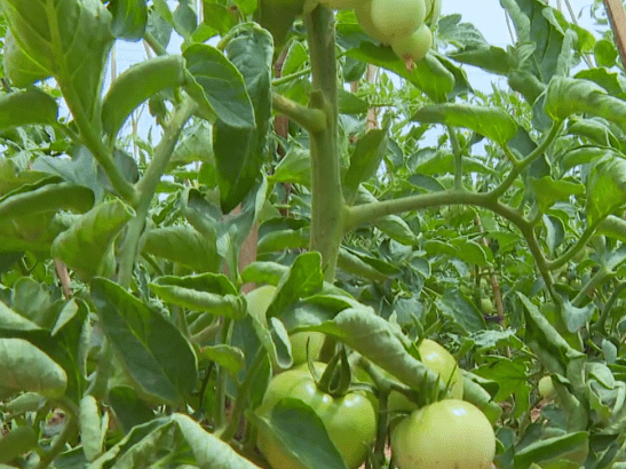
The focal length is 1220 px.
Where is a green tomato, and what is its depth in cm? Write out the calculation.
Location: (332, 415)
Opposite edges: (260, 407), (374, 436)
Span in the image = sqrt((374 - 260)**2 + (436 - 407)**2) = 118 px
Physical span ~ 6.4 cm
Depth = focal length * physical span / span in the image = 1220 * 6.4 / 118 = 66.2 cm
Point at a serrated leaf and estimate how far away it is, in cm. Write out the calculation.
Location: (145, 343)
Opposite edges: (94, 279), (187, 394)
Span in the image = sqrt((187 - 94)**2 + (394 - 279)**2) = 148 px
Physical span ~ 7.2 cm
Depth = focal length * physical span / span in the image = 1220 * 7.2 / 148 = 59.4 cm
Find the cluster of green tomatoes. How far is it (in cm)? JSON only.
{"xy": [355, 434], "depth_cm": 66.5}
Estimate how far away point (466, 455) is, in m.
0.662
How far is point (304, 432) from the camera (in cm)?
59.6
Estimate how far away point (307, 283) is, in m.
0.614
